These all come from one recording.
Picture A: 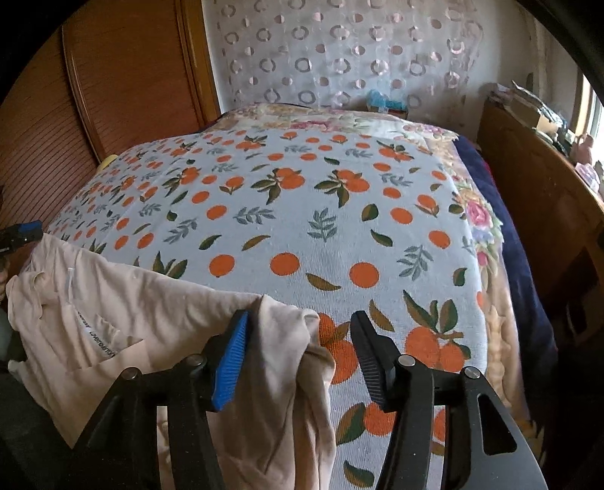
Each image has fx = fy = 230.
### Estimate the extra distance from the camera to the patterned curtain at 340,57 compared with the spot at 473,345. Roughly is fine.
About 118 cm further away.

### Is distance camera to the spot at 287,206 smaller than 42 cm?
Yes.

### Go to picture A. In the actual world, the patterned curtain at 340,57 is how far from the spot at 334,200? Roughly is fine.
That's roughly 185 cm.

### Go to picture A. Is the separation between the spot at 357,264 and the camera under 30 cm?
Yes.

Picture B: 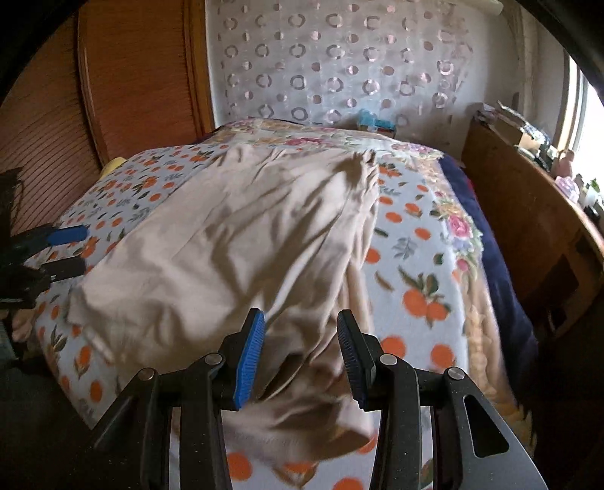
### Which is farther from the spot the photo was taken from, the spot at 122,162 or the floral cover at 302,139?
The farther one is the floral cover at 302,139.

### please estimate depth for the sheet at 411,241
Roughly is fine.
Approximately 20 cm.

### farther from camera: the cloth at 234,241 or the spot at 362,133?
The spot at 362,133 is further away.

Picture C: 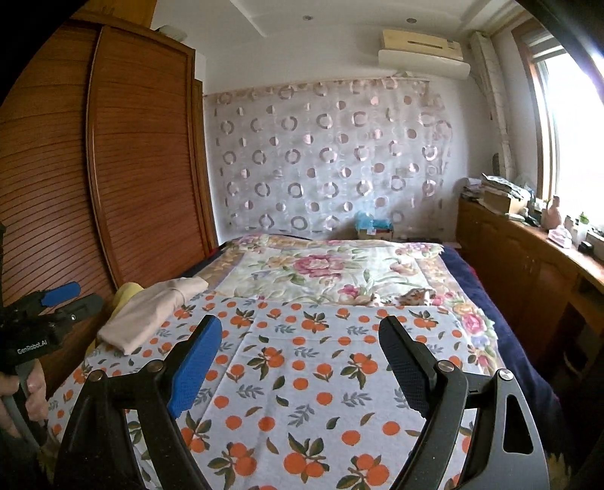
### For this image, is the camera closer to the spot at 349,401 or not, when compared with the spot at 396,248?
Yes.

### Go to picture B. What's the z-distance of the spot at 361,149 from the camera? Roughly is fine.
105 cm, roughly.

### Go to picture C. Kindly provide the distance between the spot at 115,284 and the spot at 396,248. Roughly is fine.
Best guess: 143 cm.

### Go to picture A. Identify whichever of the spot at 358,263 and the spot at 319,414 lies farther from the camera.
The spot at 358,263 is the farther one.

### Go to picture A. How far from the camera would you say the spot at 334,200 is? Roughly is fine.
Approximately 20 cm.

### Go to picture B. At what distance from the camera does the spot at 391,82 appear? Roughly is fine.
The depth is 139 cm.

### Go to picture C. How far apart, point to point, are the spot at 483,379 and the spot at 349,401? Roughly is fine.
It's about 26 cm.

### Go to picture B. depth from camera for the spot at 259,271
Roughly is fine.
The spot at 259,271 sits about 17 cm away.

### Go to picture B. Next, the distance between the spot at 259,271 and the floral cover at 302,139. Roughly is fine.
Close to 115 cm.

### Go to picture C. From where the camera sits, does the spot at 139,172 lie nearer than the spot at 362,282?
Yes.

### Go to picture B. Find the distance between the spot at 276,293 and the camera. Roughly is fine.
Around 15 cm.

